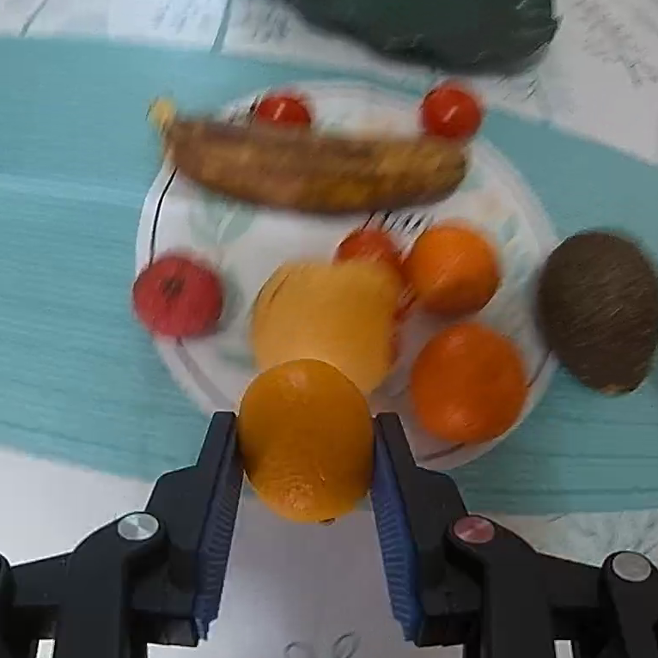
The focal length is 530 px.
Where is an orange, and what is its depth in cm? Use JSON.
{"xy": [306, 441], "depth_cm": 10.1}
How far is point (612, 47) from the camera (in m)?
0.36
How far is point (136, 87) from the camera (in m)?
0.26
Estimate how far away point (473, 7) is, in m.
0.33
